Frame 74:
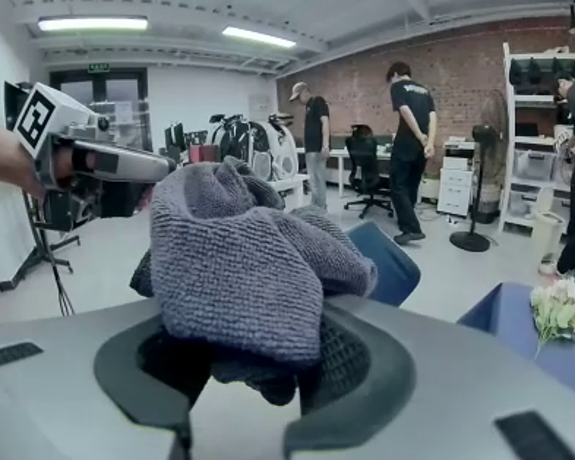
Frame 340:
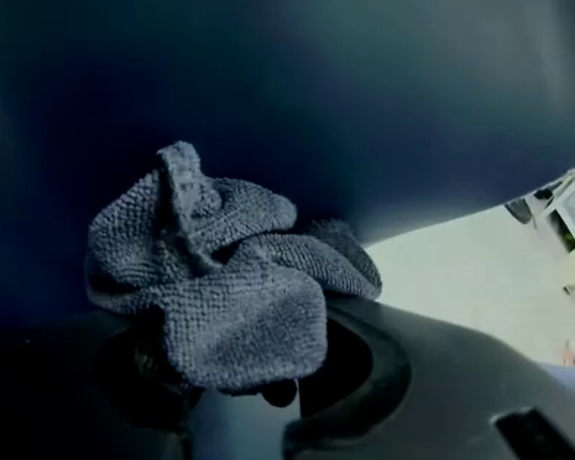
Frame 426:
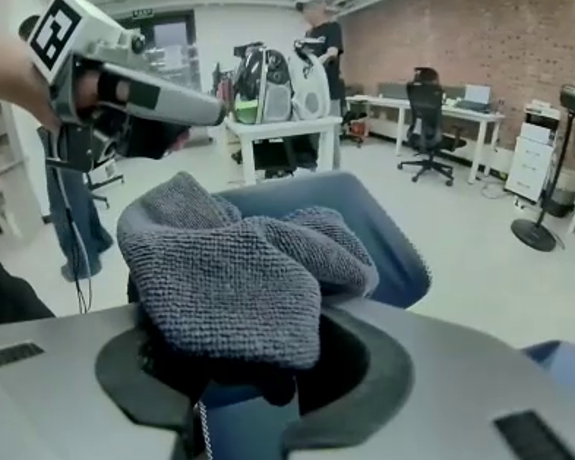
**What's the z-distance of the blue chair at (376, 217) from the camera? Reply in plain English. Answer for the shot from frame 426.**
From the lens, the blue chair at (376, 217) is about 0.35 m away.

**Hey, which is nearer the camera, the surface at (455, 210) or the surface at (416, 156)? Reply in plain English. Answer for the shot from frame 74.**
Of the surface at (455, 210) and the surface at (416, 156), the one in front from the camera's view is the surface at (416, 156).

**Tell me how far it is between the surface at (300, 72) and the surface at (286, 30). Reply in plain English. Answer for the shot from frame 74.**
The distance separating the surface at (300, 72) and the surface at (286, 30) is roughly 1.49 m.

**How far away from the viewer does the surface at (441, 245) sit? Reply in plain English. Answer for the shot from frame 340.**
The camera sees the surface at (441, 245) at a depth of 0.96 m.

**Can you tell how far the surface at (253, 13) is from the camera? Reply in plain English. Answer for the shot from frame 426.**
Relative to the camera, the surface at (253, 13) sits at a depth of 3.07 m.

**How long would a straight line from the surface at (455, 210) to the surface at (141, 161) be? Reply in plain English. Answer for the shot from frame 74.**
As the crow flies, the surface at (455, 210) to the surface at (141, 161) is 3.41 m.

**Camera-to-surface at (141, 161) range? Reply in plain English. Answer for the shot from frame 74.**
The picture puts the surface at (141, 161) at a depth of 0.17 m.

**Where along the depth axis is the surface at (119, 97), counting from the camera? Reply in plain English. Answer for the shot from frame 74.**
The surface at (119, 97) sits 3.03 m from the camera.

